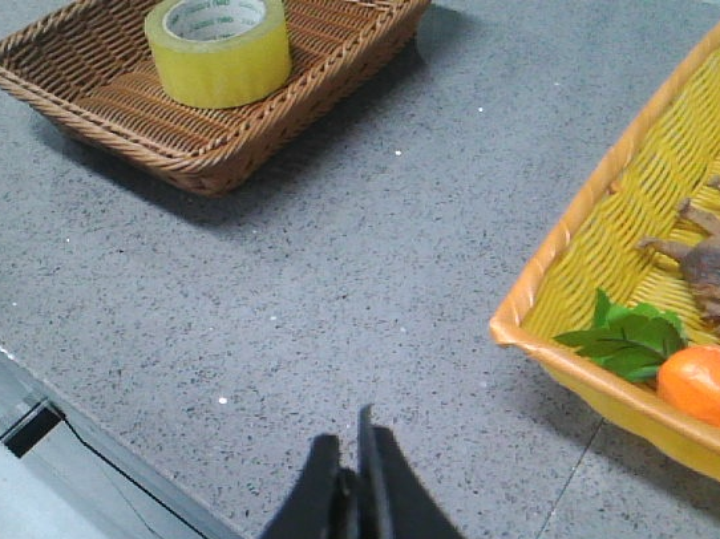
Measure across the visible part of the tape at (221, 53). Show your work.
Actual size ≈ 10.5 cm
Edge pixels: (153, 54), (288, 54)
Apparent size = 288 − 153 = 135 px
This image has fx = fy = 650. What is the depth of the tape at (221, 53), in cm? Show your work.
Distance from the camera = focal length × actual size ÷ apparent size = 650 × 10.5 ÷ 135 = 50.6 cm
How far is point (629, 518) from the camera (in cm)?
31.5
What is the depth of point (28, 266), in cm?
44.7
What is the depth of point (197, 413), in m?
0.365
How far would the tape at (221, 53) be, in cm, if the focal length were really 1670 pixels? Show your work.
Distance from the camera = focal length × actual size ÷ apparent size = 1670 × 10.5 ÷ 135 = 129.9 cm
